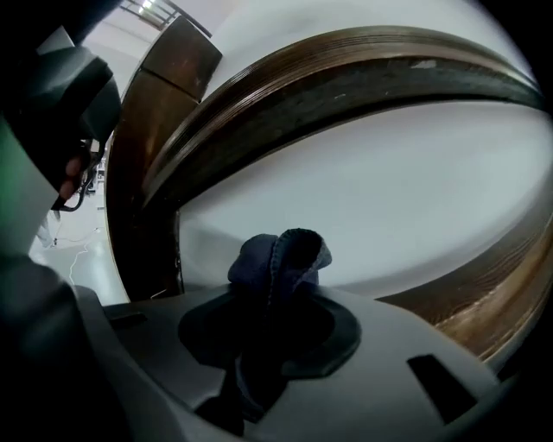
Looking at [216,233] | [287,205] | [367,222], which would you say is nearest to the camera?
[367,222]

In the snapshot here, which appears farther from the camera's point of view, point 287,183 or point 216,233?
point 216,233

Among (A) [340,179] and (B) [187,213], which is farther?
(B) [187,213]

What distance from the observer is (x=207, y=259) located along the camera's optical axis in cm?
21.9

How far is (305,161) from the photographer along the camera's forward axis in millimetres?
141

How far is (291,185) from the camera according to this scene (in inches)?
5.93

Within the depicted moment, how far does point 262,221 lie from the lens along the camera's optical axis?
0.556 feet

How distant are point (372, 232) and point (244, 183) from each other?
0.168 meters

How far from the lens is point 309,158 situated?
13.9 centimetres

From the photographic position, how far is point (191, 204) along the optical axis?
0.222 m

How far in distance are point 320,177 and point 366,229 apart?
7.5cm

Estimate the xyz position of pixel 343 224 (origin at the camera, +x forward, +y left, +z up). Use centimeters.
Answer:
(13.2, -7.3, -0.8)

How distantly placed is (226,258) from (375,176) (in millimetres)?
230

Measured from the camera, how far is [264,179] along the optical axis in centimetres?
16.3

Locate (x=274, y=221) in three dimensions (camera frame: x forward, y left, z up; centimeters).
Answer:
(16.3, 0.2, -0.4)

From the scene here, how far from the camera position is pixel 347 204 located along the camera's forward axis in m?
0.128

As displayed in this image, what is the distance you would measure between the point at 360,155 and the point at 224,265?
245 mm
